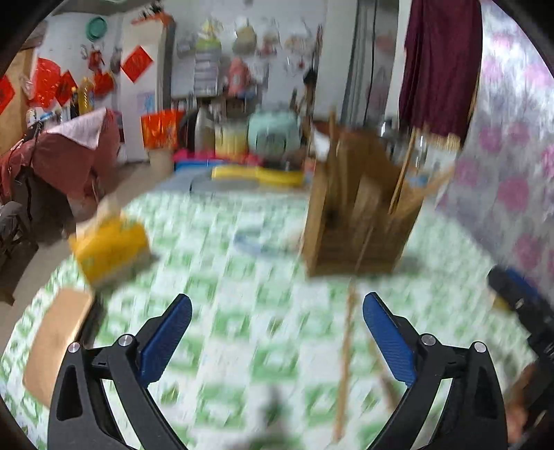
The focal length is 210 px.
* **distance from camera to the yellow box near (111, 246) (cm):** 21
* **spatial distance the yellow box near (111, 246) to pixel (423, 145) (cm):** 95
* **viewer distance to pixel (260, 100) (cm):** 196
* **pixel (234, 215) to pixel (288, 236) depth separation (cm):** 8
* **pixel (122, 194) depth (cm):** 142
* **nearer the camera, pixel (394, 275) or pixel (423, 145):** pixel (394, 275)
